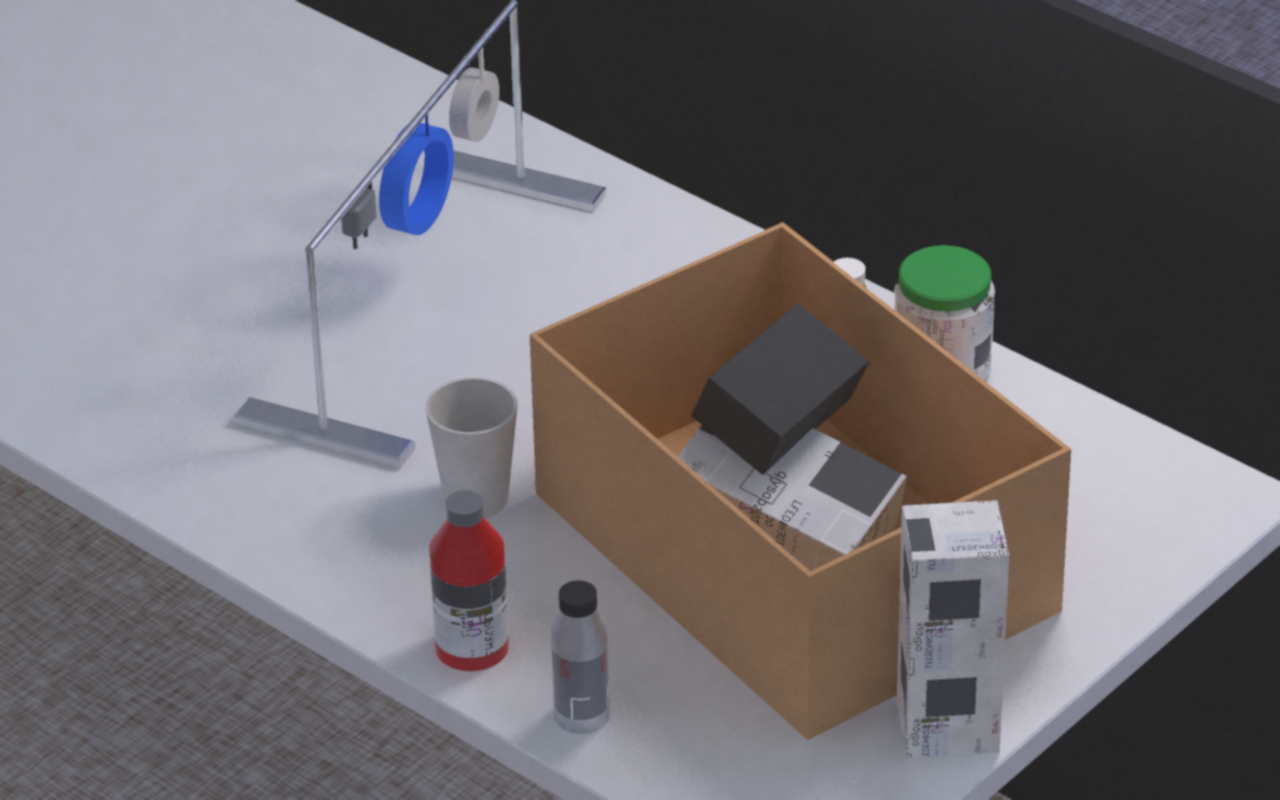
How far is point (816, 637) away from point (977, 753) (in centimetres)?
16.5

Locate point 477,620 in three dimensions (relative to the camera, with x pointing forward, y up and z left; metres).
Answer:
(3.466, -0.176, 0.130)

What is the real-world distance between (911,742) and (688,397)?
45.3cm

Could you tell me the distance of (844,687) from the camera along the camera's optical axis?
342.1 cm

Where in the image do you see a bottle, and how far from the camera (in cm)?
[580,661], 339.0 cm

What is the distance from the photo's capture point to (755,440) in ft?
11.537

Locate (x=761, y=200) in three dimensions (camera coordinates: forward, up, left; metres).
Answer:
(4.345, 0.199, -0.121)

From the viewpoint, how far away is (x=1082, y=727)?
4412 mm

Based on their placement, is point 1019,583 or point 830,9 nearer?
point 1019,583

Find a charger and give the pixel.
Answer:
(359, 216)

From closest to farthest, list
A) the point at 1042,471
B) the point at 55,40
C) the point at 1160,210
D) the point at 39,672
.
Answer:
the point at 1042,471, the point at 1160,210, the point at 55,40, the point at 39,672

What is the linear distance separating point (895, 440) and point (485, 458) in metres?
0.348

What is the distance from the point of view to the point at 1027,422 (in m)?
3.470

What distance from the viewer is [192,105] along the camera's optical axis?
13.572 ft

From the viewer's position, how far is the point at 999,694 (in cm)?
337.4

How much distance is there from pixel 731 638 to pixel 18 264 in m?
0.851

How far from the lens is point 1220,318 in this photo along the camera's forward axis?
3.987m

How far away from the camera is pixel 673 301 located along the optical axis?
3.646m
